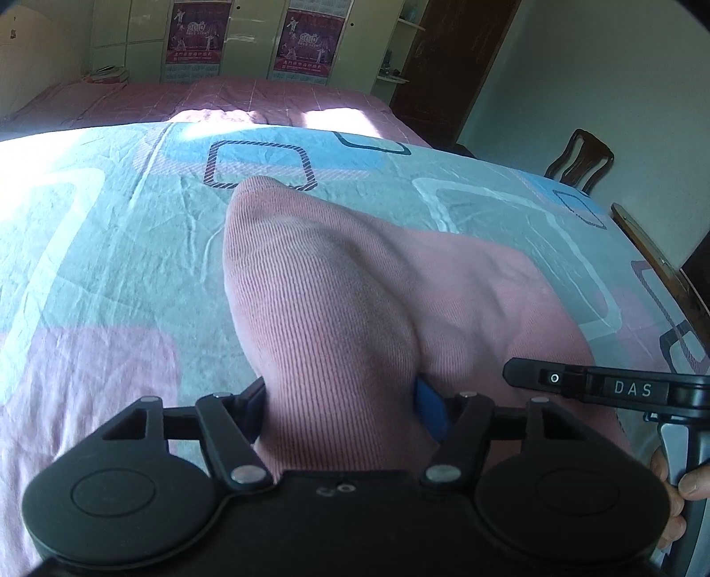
From the camera, how far is the surface at <199, 71>?
=> The depth is 1653 mm.
Which one is closer up, the surface at <230, 123> or the surface at <369, 426>?
=> I'd say the surface at <369, 426>.
What's the 3D distance the surface at <199, 71> to the surface at <369, 426>?
=> It's about 2426 mm.
Compared with the surface at <346, 296>, is the surface at <253, 172> farther from the camera? Answer yes or no.
=> Yes.
How far apart, point to point, are the surface at <429, 116> and the surface at <253, 172>?
=> That's roughly 3125 mm.
what depth is the surface at <551, 150> at
=> Somewhere near 2063 mm.
How far does the surface at <429, 116> lie from the point of view of this shot?
=> Estimated at 2785 mm.
Measure the straight-line distance from the surface at <551, 150> to the surface at <230, 123>.
=> approx 2638 mm
